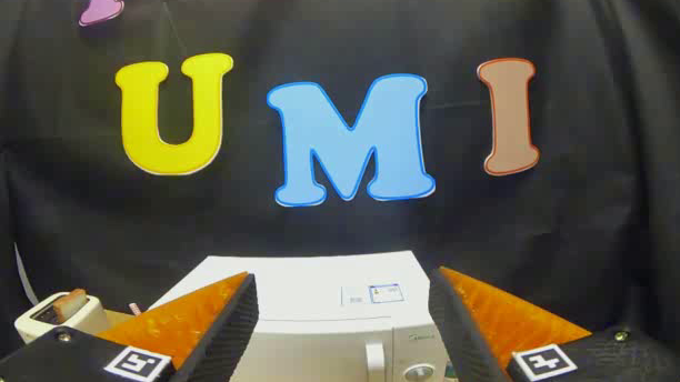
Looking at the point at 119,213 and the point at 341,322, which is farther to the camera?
the point at 119,213

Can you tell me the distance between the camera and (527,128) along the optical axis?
2.434 ft

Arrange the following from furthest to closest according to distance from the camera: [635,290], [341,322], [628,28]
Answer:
[635,290] > [628,28] > [341,322]

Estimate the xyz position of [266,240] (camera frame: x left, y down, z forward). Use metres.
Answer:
(0.161, 0.128, 0.786)

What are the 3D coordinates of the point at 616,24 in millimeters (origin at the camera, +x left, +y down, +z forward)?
(-705, -440, 625)

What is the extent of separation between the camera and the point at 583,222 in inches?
29.54

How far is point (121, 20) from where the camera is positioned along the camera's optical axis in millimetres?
720

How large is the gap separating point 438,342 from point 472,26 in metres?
0.738

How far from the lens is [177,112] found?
0.750 meters

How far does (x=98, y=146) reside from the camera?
754 mm

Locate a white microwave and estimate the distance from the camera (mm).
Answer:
[327, 345], 428 mm

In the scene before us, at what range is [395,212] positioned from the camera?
0.766 meters

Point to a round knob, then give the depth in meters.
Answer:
[418, 373], 0.424 meters

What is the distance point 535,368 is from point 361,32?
78.7 centimetres

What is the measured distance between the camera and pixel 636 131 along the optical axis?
2.151ft

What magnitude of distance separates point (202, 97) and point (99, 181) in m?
0.369

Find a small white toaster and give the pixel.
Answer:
(60, 318)

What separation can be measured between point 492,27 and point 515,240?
0.580 metres

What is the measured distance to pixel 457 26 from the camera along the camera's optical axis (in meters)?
0.714

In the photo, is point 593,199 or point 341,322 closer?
point 341,322
